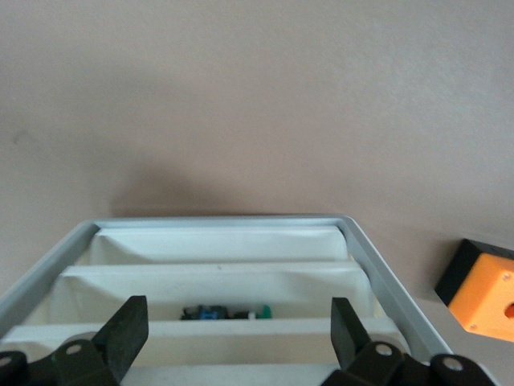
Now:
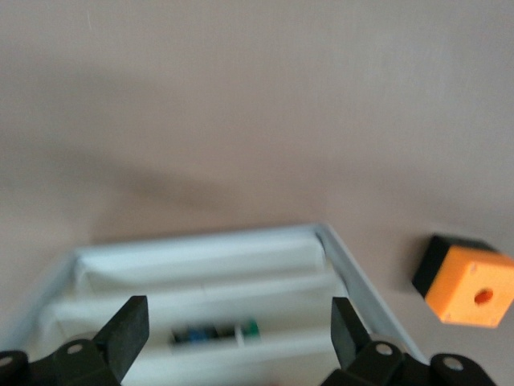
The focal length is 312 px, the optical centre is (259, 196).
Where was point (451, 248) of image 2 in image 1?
[482, 255]
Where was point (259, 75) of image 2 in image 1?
[296, 53]
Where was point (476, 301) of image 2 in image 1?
[506, 313]
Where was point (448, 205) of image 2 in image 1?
[483, 209]
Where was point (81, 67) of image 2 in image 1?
[116, 31]
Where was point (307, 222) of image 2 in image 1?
[331, 213]
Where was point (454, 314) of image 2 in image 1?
[481, 325]
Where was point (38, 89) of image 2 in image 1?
[71, 51]
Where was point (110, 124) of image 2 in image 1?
[139, 92]
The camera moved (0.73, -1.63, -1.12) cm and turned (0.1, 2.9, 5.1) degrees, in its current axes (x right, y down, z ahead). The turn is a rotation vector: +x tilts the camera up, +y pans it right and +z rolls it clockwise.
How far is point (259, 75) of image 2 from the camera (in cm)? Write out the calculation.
Same point in image 1: (296, 53)
Lens distortion: small
Without the rotation = (296, 53) rotated by (-0.1, -2.9, -5.1) degrees = (267, 52)
Disparity in y = 52 − 75 = -23 px
Pixels from centre = 52 − 196 = -144 px
Depth = (focal length × move down − pixels from centre × move ahead) ÷ disparity = (312 × (-1.63) − (-144) × (-1.12)) ÷ (-23) = (-508.56 − 161.28) ÷ (-23) = -669.84 ÷ (-23) = 29.1 cm
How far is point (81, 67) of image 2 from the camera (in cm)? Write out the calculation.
Same point in image 1: (116, 31)
Lens distortion: small
Without the rotation = (116, 31) rotated by (-0.1, -2.9, -5.1) degrees = (82, 42)
Disparity in y = 42 − 67 = -25 px
Pixels from centre = 42 − 196 = -154 px
Depth = (focal length × move down − pixels from centre × move ahead) ÷ disparity = (312 × (-1.63) − (-154) × (-1.12)) ÷ (-25) = (-508.56 − 172.48) ÷ (-25) = -681.04 ÷ (-25) = 27.2 cm
